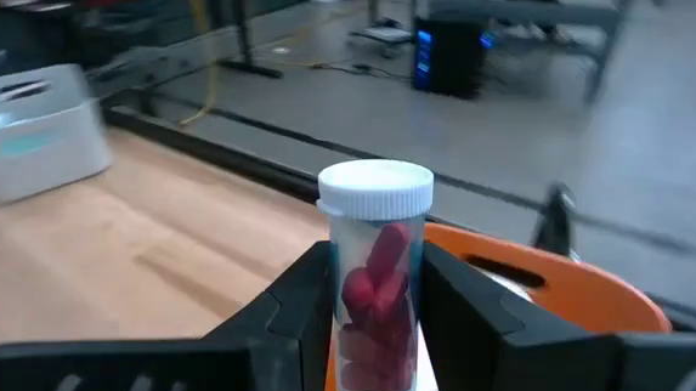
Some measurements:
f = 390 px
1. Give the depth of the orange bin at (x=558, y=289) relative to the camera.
About 21.8 cm.
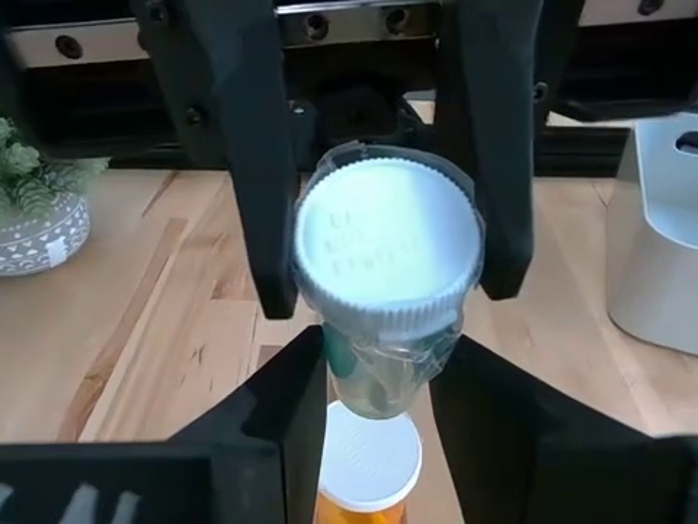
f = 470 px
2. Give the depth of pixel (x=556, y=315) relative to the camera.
About 32.4 cm.
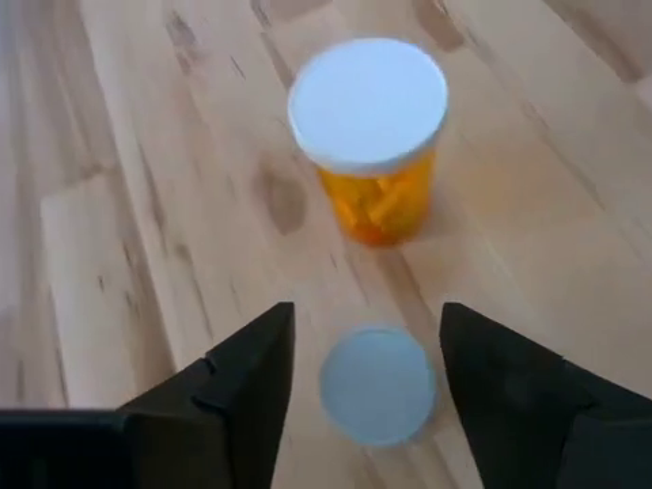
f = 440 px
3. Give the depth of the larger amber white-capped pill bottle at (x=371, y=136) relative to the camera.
About 11.8 cm.
